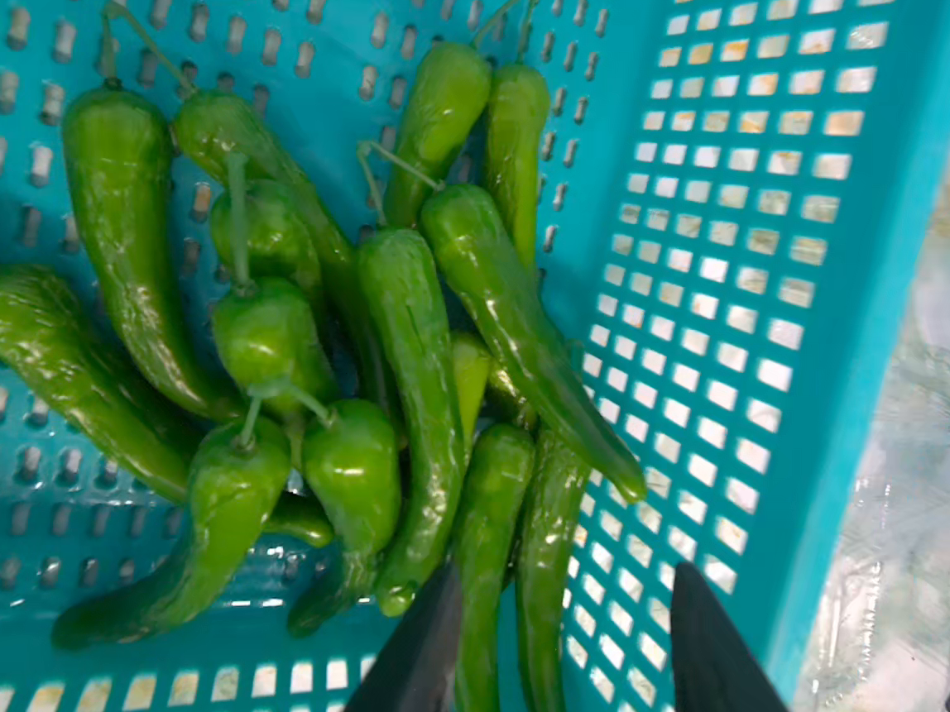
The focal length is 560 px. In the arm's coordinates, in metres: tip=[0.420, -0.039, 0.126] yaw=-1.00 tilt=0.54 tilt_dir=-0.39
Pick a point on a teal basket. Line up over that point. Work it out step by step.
Teal basket: at (765, 159)
Going straight down, the gripper lands at: (444, 437)
Error right in the picture ≈ 0.099 m
Error up in the picture ≈ 0.072 m
Picture right, in the arm's axes = (cos(yaw), sin(yaw)) = (cos(-1.00), sin(-1.00)) = (0.540, -0.841)
Picture up, in the arm's axes = (-sin(yaw), cos(yaw)) = (0.841, 0.540)
Move = error right × picture right + error up × picture up = 0.099 × (0.540, -0.841) + 0.072 × (0.841, 0.540) = (0.114, -0.044) m
New position = tip + move = (0.420, -0.039) + (0.114, -0.044) = (0.534, -0.083) m
Distance to move = √(0.114² + (-0.044)²) = 0.122 m
Lined up before the move (within 0.02 m)? 0.122 ≥ 0.02, so no
